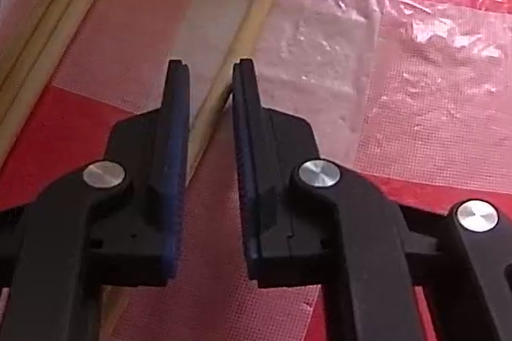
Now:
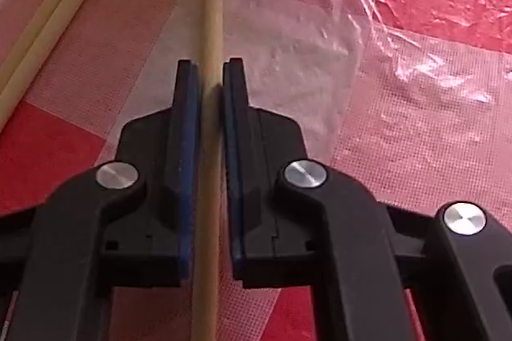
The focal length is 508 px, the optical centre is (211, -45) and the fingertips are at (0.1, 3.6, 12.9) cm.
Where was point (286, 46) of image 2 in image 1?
[308, 18]
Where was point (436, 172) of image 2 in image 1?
[460, 122]
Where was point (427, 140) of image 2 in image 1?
[448, 93]
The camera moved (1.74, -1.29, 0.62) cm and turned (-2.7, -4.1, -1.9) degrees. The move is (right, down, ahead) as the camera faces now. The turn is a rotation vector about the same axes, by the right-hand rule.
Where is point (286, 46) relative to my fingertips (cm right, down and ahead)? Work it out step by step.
In image 1: (308, 18)
Lens distortion: small
Without the rotation = (308, 18) rotated by (2.7, 4.1, 1.9) degrees = (344, -2)
Parallax in x = 344 - 286 = 58 px
Pixels from centre = 344 - 211 = 133 px
Depth = (focal length × move right - pixels from centre × move ahead) / parallax = (508 × 1.74 - 133 × 0.62) / 58 = (883.92 - 82.46) / 58 = 801.46 / 58 = 13.8 cm
Right of the camera = (x - centre x) × depth / focal length = (286 - 211) × 13.8 / 508 = 2.0 cm
Down from the camera = (y - centre y) × depth / focal length = (46 - (-45)) × 13.8 / 508 = 2.5 cm
From the fingertips = (right, down, depth) - fingertips = (2.0, 2.5, 13.8) - (0.1, 3.6, 12.9) = (1.9, -1.1, 0.9) cm
Between the fingers? maybe
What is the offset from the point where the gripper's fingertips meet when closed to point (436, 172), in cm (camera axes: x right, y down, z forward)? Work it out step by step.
In image 1: (460, 122)
Lens distortion: large, but it mostly cancels out here
Without the rotation = (460, 122) rotated by (2.7, 4.1, 1.9) degrees = (497, 111)
Parallax in x = 497 - 436 = 61 px
Pixels from centre = 497 - 211 = 286 px
Depth = (focal length × move right - pixels from centre × move ahead) / parallax = (508 × 1.74 - 286 × 0.62) / 61 = (883.92 - 177.32) / 61 = 706.6 / 61 = 11.6 cm
Right of the camera ≈ 6.0 cm
Down from the camera ≈ 5.7 cm
From the fingertips = (right, down, depth) - fingertips = (6.0, 5.7, 11.6) - (0.1, 3.6, 12.9) = (5.9, 2.1, -1.3) cm
Between the fingers? no
